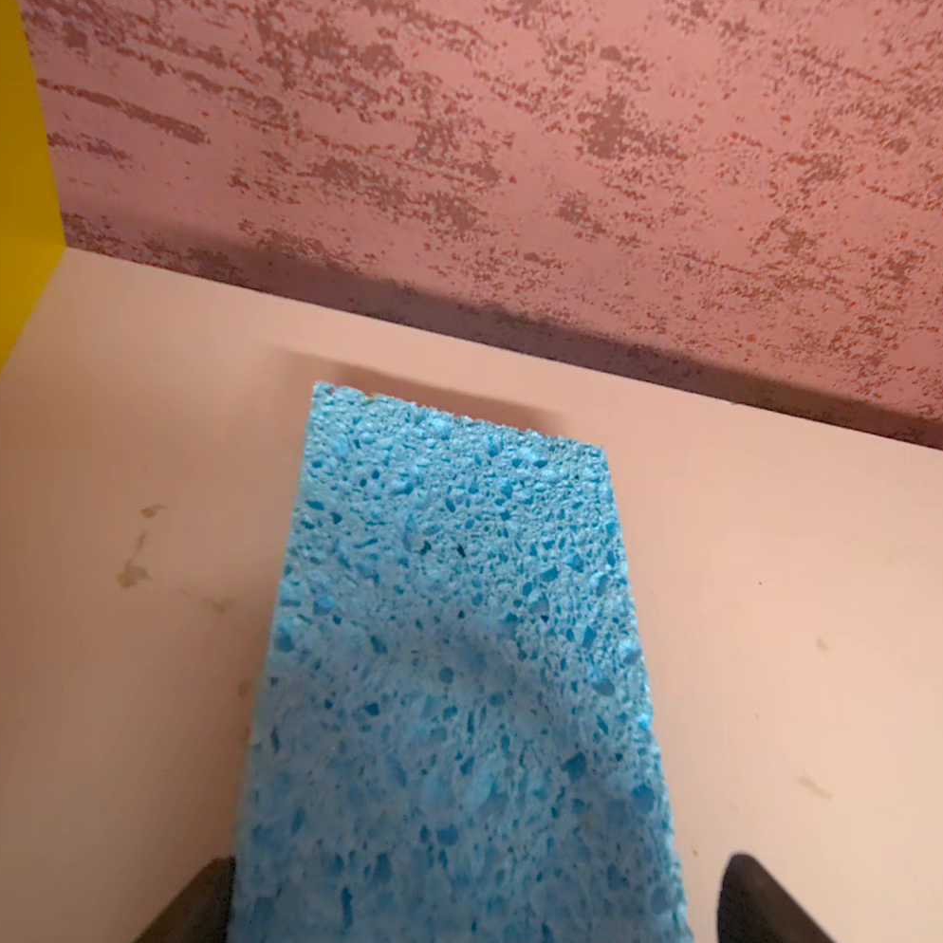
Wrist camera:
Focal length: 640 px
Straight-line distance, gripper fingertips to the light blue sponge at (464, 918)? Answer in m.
Distance is 0.005 meters.
